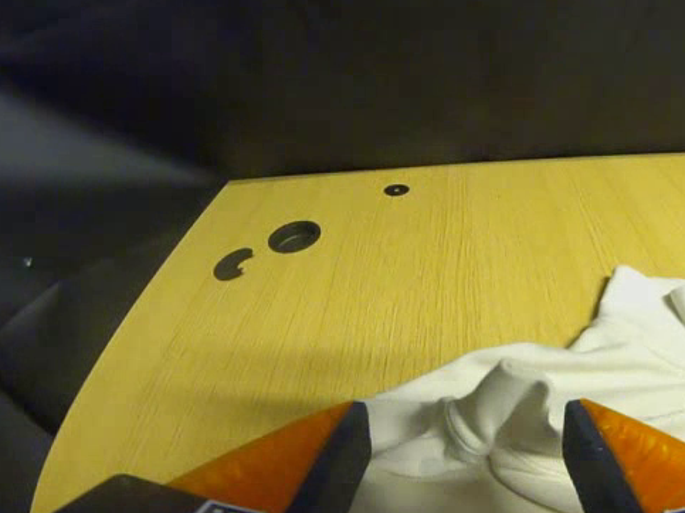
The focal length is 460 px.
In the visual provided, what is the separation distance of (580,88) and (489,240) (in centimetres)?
18.5

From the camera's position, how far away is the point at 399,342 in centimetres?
32.5

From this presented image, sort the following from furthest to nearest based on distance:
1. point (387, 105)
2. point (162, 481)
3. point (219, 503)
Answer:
point (387, 105)
point (162, 481)
point (219, 503)

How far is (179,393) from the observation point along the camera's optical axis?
32.8cm

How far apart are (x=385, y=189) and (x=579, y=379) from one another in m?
0.324

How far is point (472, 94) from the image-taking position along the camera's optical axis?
0.382m

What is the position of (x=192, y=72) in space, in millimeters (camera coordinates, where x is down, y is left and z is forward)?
(-183, 150, 376)

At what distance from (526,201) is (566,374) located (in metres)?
0.231

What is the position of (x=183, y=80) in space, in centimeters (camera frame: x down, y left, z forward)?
(-17.9, 16.0, 38.4)

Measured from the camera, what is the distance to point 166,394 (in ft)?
1.079

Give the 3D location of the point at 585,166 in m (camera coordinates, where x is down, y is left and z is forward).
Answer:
(-0.113, -0.269, 0.445)

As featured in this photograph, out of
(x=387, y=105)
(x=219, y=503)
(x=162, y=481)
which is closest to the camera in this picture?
(x=219, y=503)

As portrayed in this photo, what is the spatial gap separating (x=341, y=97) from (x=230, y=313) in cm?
24.6

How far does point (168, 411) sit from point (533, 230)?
1.175ft

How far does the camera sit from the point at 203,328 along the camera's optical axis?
15.17 inches

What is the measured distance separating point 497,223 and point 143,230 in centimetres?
42.3

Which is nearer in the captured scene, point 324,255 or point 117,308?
point 324,255

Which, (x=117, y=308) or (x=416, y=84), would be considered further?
(x=117, y=308)

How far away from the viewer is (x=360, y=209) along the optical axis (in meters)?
0.479

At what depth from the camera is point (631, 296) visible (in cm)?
28.1

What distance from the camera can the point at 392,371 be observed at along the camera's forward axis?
0.305 meters

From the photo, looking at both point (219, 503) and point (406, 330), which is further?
point (406, 330)

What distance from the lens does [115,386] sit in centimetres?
34.5
